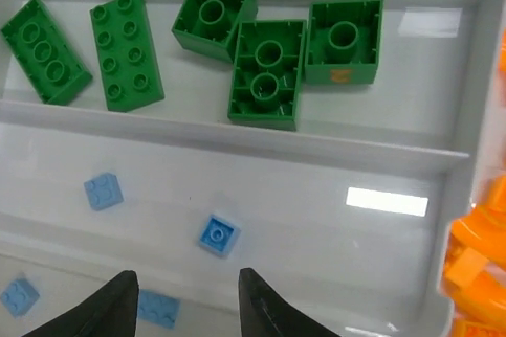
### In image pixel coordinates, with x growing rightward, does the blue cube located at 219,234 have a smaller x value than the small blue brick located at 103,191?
No

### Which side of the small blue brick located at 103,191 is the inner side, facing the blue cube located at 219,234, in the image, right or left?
Right

